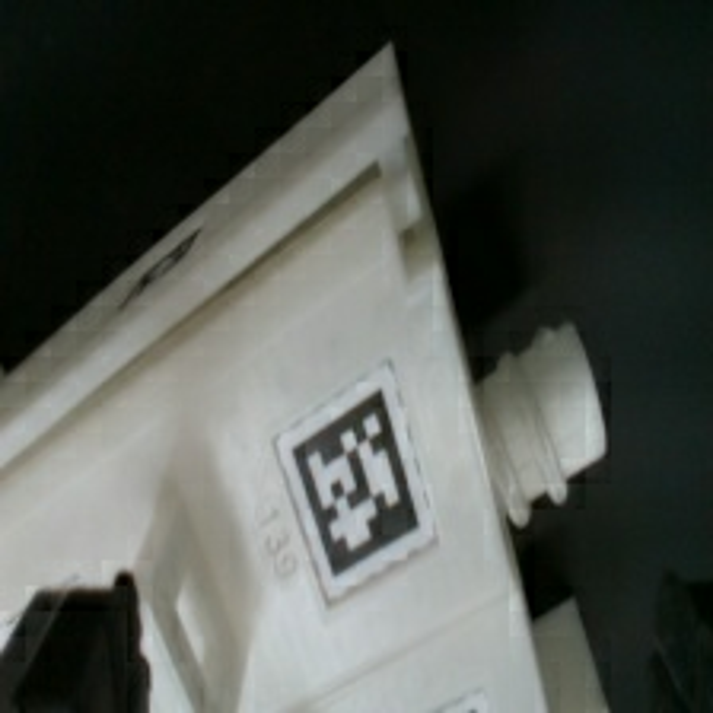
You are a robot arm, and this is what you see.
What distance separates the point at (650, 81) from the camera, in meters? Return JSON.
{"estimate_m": 0.137}

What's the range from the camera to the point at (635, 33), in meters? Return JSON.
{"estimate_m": 0.134}

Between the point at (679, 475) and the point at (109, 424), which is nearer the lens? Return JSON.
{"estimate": "point at (109, 424)"}

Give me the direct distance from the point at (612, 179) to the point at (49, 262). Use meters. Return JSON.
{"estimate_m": 0.167}

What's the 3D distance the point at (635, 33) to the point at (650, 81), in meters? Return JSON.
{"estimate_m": 0.009}

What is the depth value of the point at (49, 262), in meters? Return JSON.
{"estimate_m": 0.153}

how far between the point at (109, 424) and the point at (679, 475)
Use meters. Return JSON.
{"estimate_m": 0.166}

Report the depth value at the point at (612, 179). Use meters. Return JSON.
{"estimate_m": 0.143}

